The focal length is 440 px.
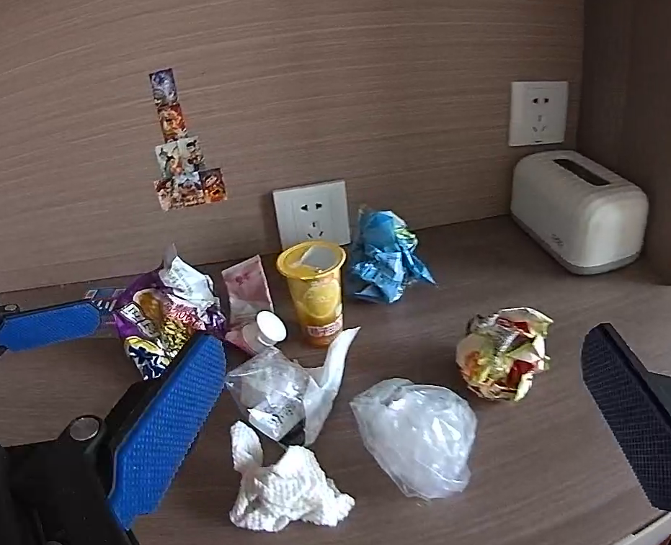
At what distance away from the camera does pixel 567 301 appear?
40.6cm

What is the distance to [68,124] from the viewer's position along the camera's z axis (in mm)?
426

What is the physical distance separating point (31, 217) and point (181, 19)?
318 mm

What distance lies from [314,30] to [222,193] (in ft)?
0.693

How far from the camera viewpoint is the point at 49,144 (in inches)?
17.09

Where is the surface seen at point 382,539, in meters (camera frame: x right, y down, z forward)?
(0.022, 0.171, 0.243)

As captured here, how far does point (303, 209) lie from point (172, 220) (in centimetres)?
16.2

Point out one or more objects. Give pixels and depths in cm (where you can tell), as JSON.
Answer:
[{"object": "clear plastic wad", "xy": [419, 434]}, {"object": "tissue", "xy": [286, 484], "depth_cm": 25.2}]

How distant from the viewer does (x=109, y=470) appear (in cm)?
7.0

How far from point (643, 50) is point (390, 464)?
0.475m

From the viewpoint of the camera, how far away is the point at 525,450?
0.920 ft

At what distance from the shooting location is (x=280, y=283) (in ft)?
1.638

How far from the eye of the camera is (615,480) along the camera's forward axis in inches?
9.39

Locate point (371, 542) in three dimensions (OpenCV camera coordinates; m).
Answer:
(0.016, 0.172, 0.243)

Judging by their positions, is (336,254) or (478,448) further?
(336,254)

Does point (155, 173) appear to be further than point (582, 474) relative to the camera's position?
Yes

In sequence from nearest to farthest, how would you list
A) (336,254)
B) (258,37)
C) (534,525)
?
(534,525) → (336,254) → (258,37)

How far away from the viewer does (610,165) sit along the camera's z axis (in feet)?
1.512
